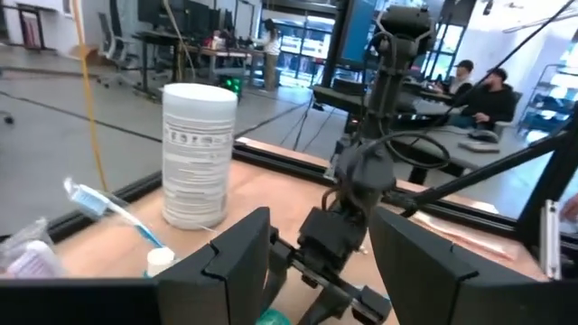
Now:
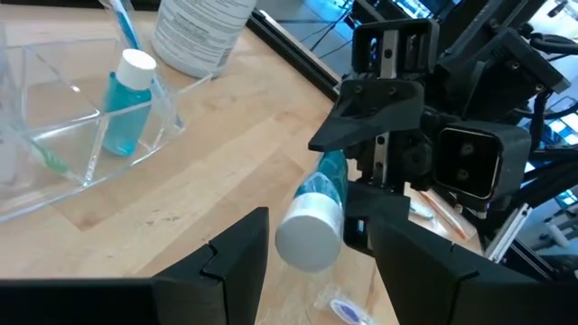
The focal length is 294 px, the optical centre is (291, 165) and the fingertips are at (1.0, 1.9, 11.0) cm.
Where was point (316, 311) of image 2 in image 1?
out of view
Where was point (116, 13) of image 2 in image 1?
[135, 226]
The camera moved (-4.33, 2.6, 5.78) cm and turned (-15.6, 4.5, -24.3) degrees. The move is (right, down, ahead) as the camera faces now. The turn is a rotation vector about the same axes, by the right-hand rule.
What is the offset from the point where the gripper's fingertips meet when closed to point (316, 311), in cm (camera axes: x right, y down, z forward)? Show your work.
In image 1: out of view, so can't triangulate
Estimated depth: about 26.6 cm
Right of the camera: about 2.3 cm
Down from the camera: about 13.4 cm
From the fingertips = (right, down, depth) - fingertips = (2.3, 13.4, 26.6) - (1.0, 1.9, 11.0) = (1.3, 11.5, 15.6) cm
Between the fingers? no
